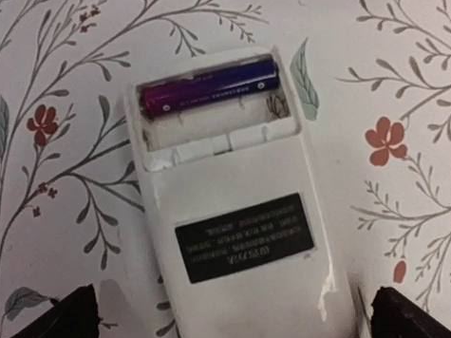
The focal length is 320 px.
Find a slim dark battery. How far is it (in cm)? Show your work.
Location: (215, 85)
Edges: (140, 104), (277, 71)
Size in pixels = sqrt((277 - 140)^2 + (104 - 71)^2) = 141 px
Real size: about 4.5 cm
Depth = focal length * real size / size in pixels = 320 * 4.5 / 141 = 10.2 cm
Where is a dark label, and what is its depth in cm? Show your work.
Location: (238, 240)
Edges: (182, 256), (306, 221)
Size in pixels = sqrt((306 - 182)^2 + (256 - 221)^2) = 129 px
Real size: about 3.6 cm
Depth = focal length * real size / size in pixels = 320 * 3.6 / 129 = 8.9 cm
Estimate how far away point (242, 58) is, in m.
0.101
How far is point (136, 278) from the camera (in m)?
0.102
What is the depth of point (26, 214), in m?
0.105
